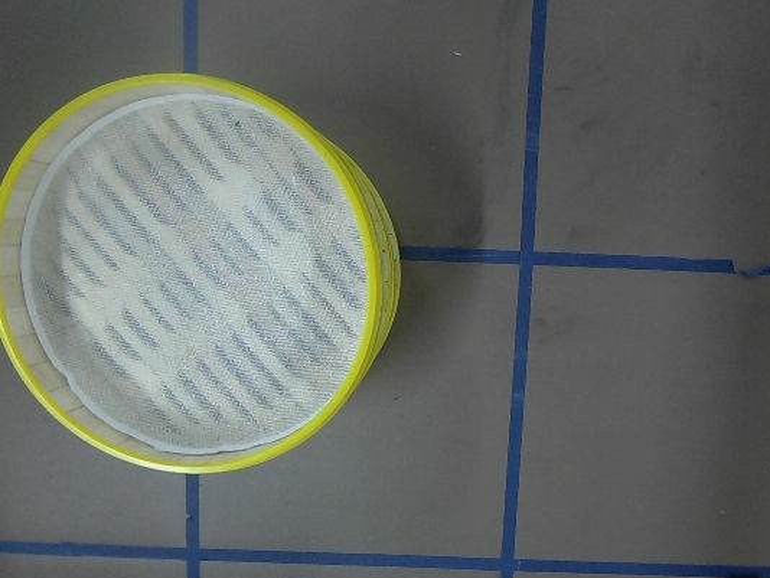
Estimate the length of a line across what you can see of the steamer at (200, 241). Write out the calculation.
Physical size: about 21.9 cm
Edge pixels: (200, 75), (200, 473)
Apparent size = 473 - 75 = 398 px
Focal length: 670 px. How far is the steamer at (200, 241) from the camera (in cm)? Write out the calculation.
Depth = focal length * physical size / apparent size = 670 * 21.9 / 398 = 36.9 cm
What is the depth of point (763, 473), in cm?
51.7
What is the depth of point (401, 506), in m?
0.517
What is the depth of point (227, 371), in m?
0.409
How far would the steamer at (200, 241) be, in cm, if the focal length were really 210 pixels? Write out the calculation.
Depth = focal length * physical size / apparent size = 210 * 21.9 / 398 = 11.6 cm
